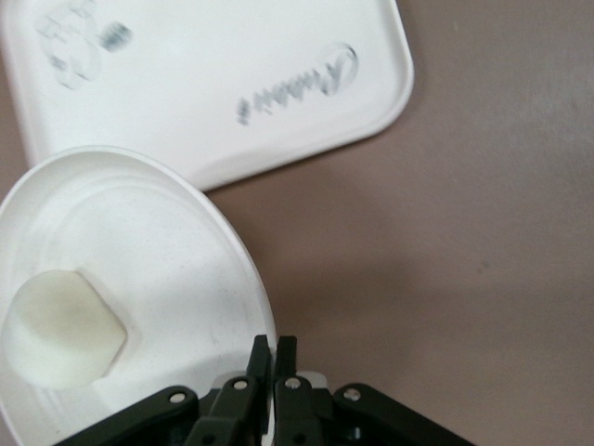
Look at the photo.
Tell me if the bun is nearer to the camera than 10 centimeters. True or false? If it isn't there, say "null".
False

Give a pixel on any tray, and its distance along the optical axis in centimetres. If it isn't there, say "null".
(232,75), 24.6 centimeters

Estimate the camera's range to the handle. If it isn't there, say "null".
null

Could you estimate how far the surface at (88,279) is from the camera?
21.4 centimeters

